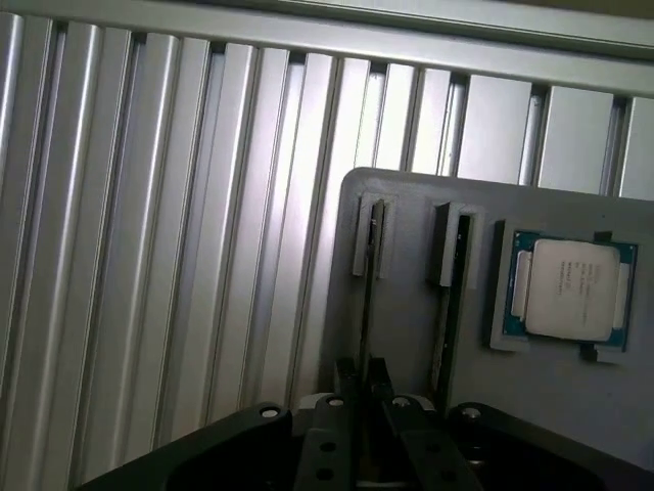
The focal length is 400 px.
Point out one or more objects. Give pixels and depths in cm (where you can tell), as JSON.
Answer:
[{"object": "slatted counter", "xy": [153, 256], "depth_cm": 19.8}, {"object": "CPU", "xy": [571, 288], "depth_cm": 17.5}, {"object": "ram", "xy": [370, 276]}, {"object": "grey holder plate", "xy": [408, 337], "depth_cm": 18.9}]

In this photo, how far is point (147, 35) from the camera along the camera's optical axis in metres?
0.197

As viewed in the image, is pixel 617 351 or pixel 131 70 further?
pixel 131 70

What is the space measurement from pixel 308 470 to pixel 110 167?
182 millimetres

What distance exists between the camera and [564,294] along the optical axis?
175 millimetres

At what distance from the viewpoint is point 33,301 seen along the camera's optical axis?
7.88 inches

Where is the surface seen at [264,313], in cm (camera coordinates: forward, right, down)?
(19.8, -3.1, 3.1)

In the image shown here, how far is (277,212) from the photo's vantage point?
197 millimetres

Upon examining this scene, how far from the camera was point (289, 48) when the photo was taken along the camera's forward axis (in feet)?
0.643

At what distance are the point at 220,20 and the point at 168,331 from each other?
6.12 inches

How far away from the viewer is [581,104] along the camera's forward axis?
19.2 cm

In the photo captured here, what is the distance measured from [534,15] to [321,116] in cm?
11.3

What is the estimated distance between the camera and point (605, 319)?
175 mm

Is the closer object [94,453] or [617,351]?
[617,351]

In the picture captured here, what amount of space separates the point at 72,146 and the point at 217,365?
0.131 m

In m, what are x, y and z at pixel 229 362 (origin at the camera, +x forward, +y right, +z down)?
(0.197, -0.048, 0.055)

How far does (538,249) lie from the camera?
175 millimetres

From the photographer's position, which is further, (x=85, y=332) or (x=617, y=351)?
(x=85, y=332)
